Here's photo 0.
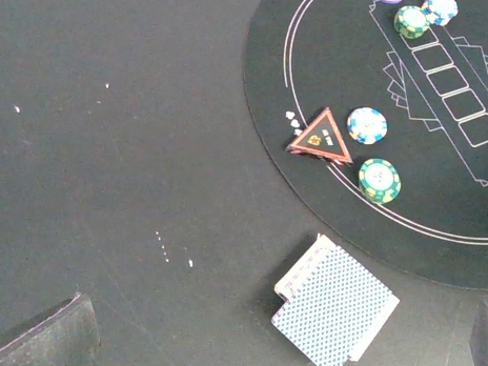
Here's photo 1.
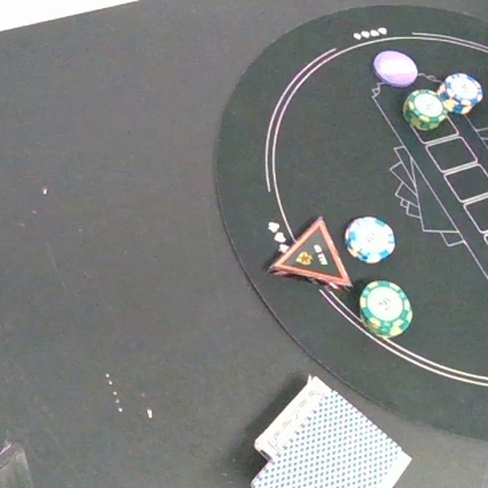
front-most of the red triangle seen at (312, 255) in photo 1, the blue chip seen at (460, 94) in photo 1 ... the red triangle
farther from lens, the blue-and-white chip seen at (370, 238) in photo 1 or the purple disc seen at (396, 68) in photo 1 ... the purple disc
